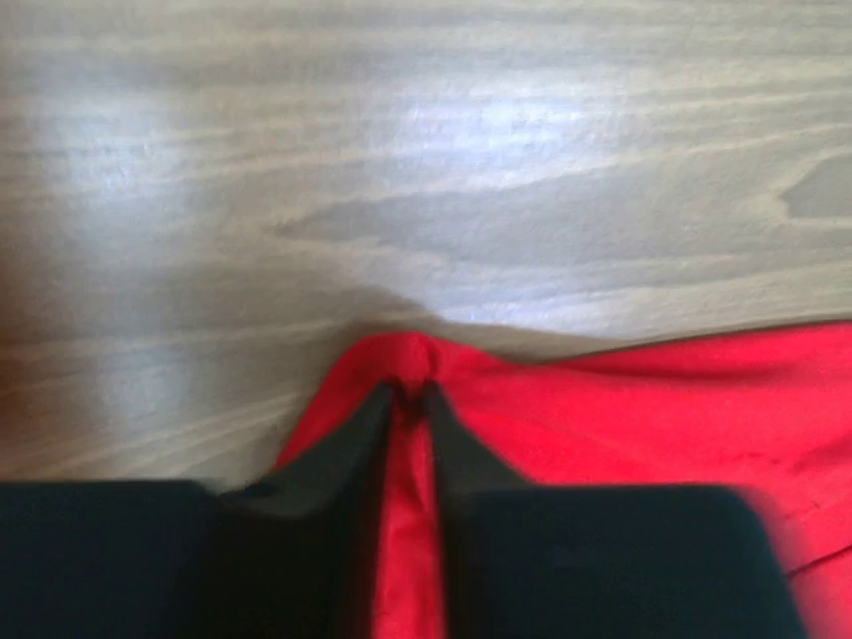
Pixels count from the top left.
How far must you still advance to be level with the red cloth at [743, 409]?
3.0 cm.

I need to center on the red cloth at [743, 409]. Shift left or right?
Right.

